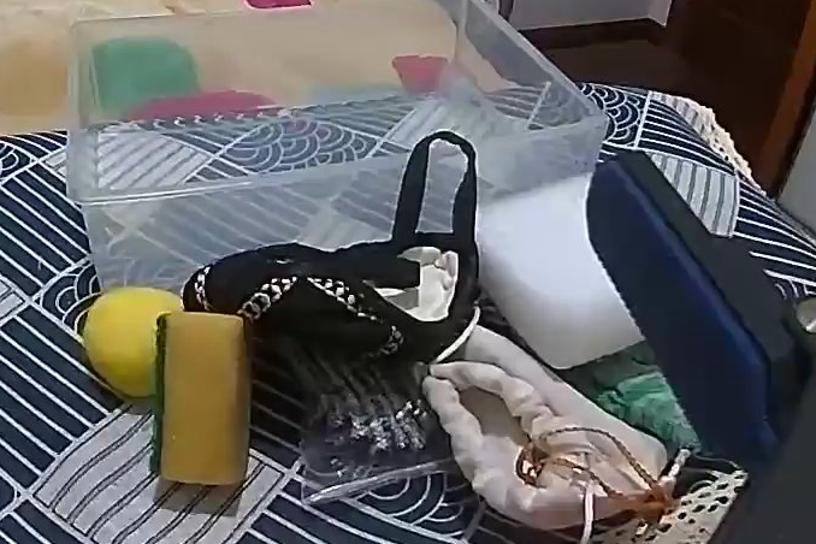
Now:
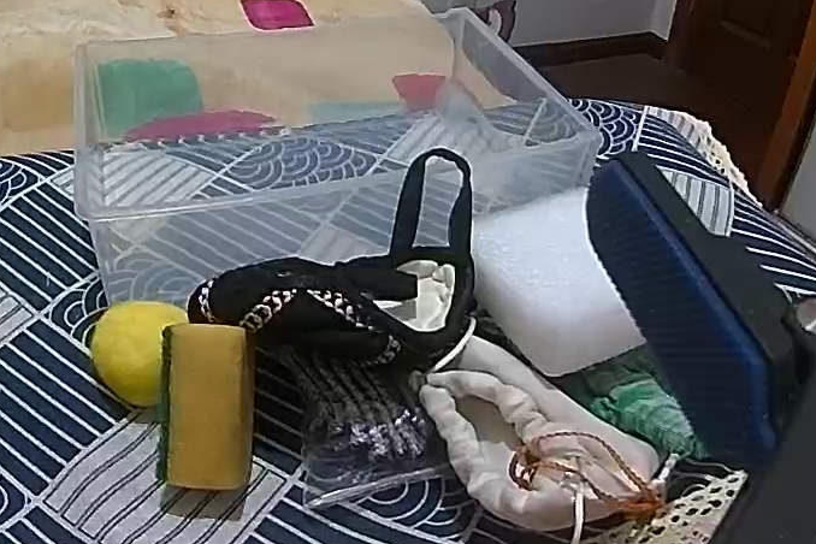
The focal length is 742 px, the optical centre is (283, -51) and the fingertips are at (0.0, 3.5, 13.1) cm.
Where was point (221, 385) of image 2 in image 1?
[218, 375]
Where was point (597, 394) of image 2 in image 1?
[605, 387]
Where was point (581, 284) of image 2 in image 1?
[588, 274]
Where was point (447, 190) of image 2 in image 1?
[450, 175]
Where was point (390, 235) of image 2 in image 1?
[392, 220]
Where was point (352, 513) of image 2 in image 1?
[351, 509]
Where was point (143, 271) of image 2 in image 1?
[138, 257]
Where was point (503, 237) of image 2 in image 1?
[508, 224]
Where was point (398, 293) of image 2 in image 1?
[400, 280]
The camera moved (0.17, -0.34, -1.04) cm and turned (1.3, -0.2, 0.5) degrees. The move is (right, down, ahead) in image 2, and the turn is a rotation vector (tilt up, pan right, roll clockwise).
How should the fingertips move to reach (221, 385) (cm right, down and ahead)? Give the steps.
In image 1: (218, 375)
Lens distortion: too large to triangulate
Depth by eye ≈ 23.0 cm
Right of the camera ≈ -2.2 cm
Down from the camera ≈ 15.5 cm
Offset = (right, down, depth) - fingertips = (-2.2, 15.5, 23.0) - (0.0, 3.5, 13.1) = (-2.2, 12.0, 9.9) cm
Would closing now pinch that exact spot? no
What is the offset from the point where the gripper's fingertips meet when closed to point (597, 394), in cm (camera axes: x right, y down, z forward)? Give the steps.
In image 1: (605, 387)
Lens distortion: too large to triangulate
Depth by eye ≈ 23.9 cm
Right of the camera ≈ 12.6 cm
Down from the camera ≈ 17.9 cm
Offset = (right, down, depth) - fingertips = (12.6, 17.9, 23.9) - (0.0, 3.5, 13.1) = (12.6, 14.4, 10.8) cm
Would closing now pinch that exact spot? no
